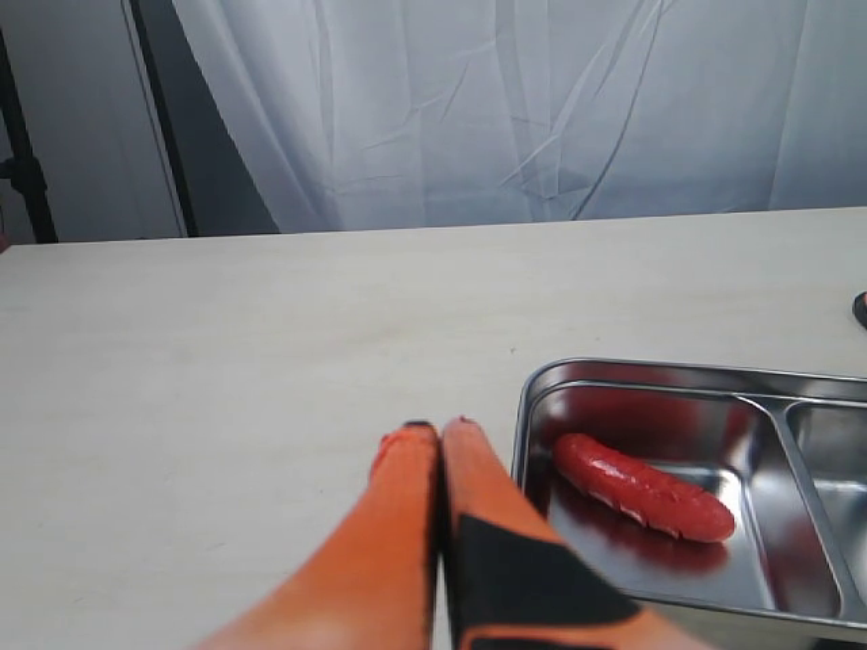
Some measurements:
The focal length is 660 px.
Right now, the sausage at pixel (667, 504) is 25.7 centimeters from the gripper tips.
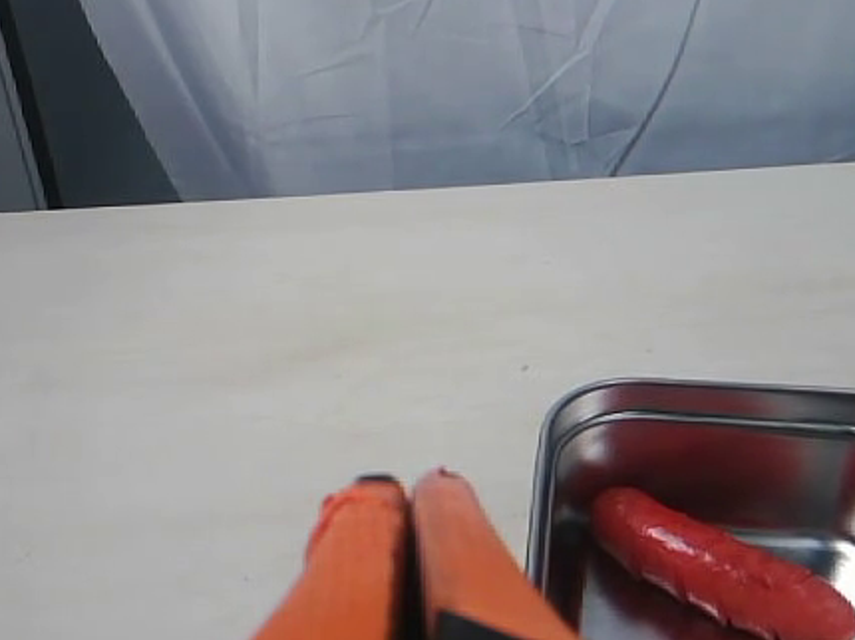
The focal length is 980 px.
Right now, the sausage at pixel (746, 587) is 25.7 centimeters from the gripper tips.
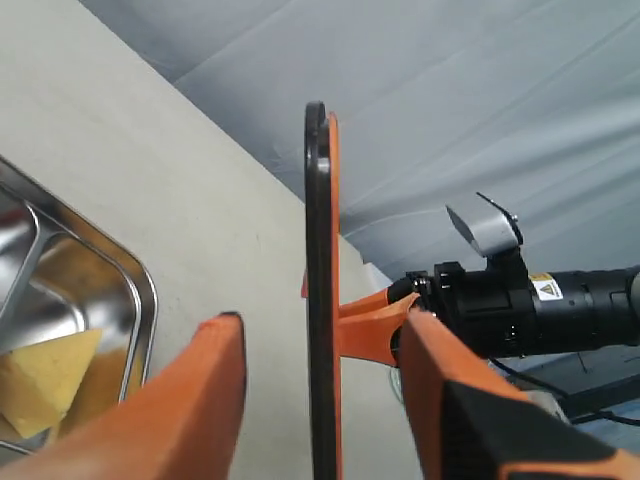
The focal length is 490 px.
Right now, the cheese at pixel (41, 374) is 24.4 centimeters from the gripper tips.
